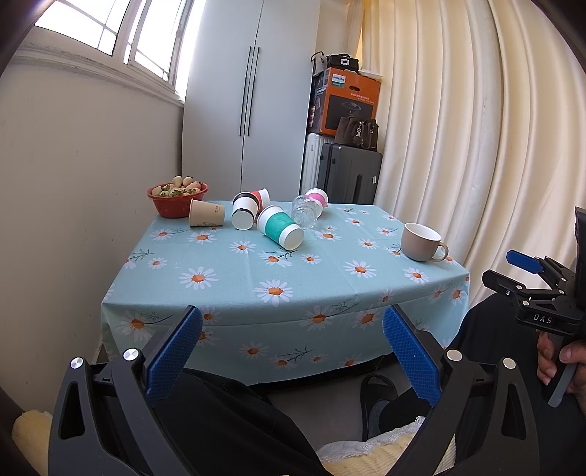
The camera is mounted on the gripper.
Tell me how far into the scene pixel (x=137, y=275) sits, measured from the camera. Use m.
0.330m
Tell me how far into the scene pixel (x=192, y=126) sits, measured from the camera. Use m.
1.463m
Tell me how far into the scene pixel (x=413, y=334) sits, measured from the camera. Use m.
0.081m
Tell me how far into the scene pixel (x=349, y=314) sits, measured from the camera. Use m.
0.380m
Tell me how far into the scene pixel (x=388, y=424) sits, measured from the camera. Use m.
0.361m
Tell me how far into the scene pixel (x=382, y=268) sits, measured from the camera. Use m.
0.452m
